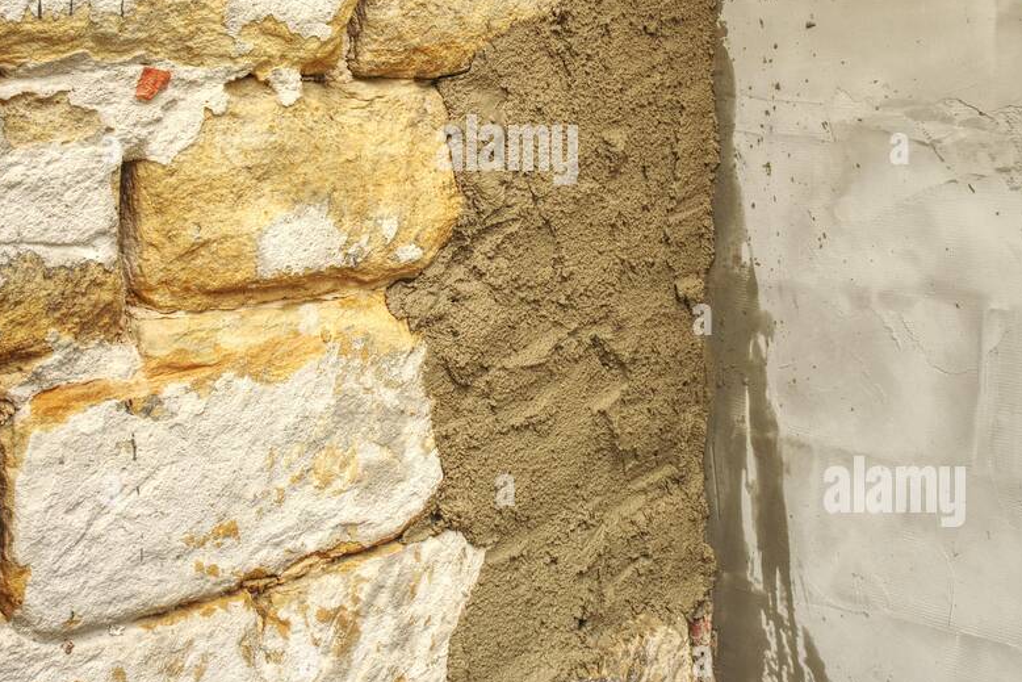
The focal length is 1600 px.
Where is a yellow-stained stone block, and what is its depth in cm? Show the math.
Position in the image: (212, 461)
Edges: (0, 551), (417, 376)
Span in pixels = √((417 - 0)² + (551 - 376)²) = 452 px
Real span ≈ 38.0 cm
Distance from the camera = focal length × real span / span in pixels = 1600 × 38.0 / 452 = 134.5 cm
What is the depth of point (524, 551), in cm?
163.8
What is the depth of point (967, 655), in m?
1.628
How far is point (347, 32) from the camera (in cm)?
141.5
